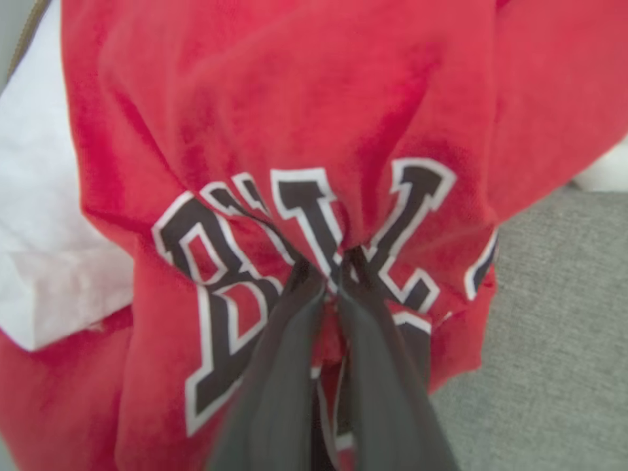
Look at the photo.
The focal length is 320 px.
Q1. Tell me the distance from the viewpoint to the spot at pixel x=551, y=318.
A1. 92 mm.

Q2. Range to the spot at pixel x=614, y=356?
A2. 89 mm.

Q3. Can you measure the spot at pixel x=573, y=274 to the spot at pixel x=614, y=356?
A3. 27 mm.

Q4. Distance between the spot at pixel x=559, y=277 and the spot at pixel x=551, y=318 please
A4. 12 mm.

